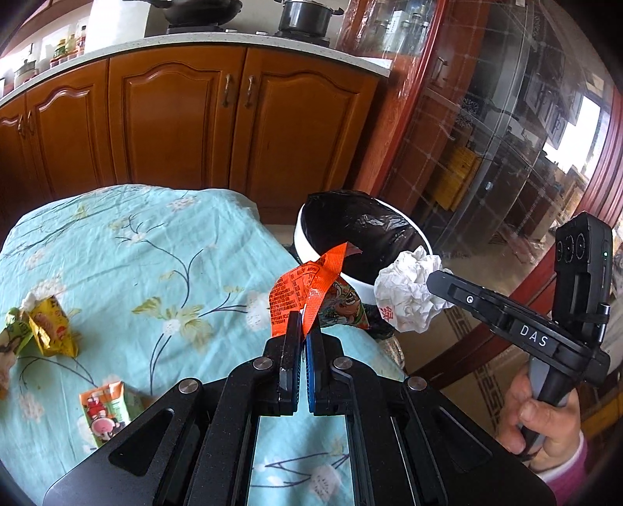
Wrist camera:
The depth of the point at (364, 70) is sixty centimetres.
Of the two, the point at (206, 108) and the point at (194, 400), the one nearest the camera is the point at (194, 400).
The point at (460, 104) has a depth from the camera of fifty-eight centimetres.
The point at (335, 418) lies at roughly seventeen centimetres from the camera.
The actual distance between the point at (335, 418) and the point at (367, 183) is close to eighty-five centimetres.
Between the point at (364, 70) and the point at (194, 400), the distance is eighty-nine centimetres.
